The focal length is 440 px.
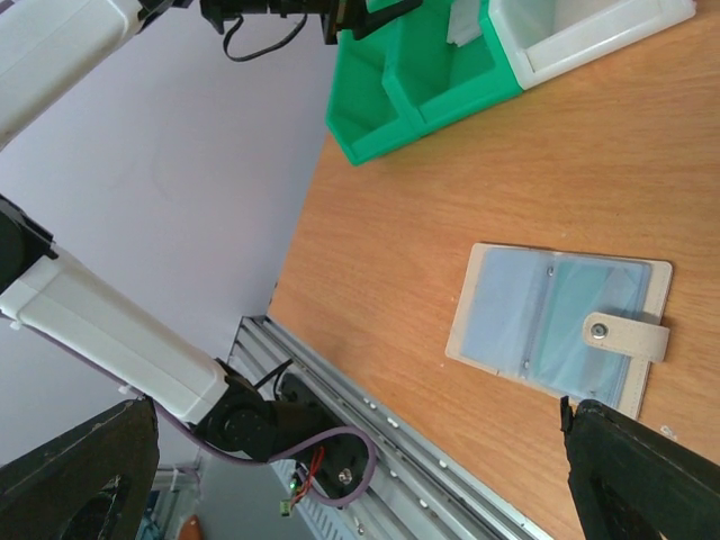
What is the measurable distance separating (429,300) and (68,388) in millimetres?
575

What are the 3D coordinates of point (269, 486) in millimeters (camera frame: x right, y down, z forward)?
(-115, 288, 577)

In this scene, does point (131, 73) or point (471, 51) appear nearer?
point (471, 51)

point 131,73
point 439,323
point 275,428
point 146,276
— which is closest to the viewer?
point 439,323

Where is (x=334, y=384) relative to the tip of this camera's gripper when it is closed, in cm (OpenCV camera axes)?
(-2.7, 10.6, 43.2)

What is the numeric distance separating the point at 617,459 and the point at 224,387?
1.302 feet

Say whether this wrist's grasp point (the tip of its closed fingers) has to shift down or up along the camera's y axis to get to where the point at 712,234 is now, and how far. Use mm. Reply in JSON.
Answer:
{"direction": "up", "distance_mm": 53}

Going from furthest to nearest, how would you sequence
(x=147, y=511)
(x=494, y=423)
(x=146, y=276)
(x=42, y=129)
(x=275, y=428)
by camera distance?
(x=147, y=511) → (x=146, y=276) → (x=42, y=129) → (x=275, y=428) → (x=494, y=423)

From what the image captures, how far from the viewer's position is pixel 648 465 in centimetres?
6.7

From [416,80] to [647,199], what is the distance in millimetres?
254

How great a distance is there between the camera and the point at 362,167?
595 millimetres

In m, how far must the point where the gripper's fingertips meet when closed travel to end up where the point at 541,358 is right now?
0.258

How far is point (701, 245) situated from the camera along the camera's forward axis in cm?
26.2

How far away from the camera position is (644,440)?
0.232 ft

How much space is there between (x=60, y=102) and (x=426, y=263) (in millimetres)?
527

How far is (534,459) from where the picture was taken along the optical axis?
0.311 meters

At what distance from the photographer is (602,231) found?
31.4 centimetres

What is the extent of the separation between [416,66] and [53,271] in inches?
15.00

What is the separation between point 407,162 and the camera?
0.517 meters

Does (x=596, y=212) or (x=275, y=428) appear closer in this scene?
(x=596, y=212)

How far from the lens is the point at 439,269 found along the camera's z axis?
434 millimetres

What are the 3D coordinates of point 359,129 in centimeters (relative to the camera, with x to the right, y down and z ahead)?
(0.3, -17.1, 55.3)

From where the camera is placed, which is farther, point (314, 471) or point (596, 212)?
point (314, 471)

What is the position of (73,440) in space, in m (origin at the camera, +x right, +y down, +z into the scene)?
(-0.047, 0.029, 0.073)

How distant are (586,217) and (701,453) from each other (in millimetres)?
164

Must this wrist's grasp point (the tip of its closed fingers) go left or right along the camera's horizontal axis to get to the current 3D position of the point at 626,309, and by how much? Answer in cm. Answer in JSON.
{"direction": "right", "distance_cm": 17.1}

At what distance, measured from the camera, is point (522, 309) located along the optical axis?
339 millimetres
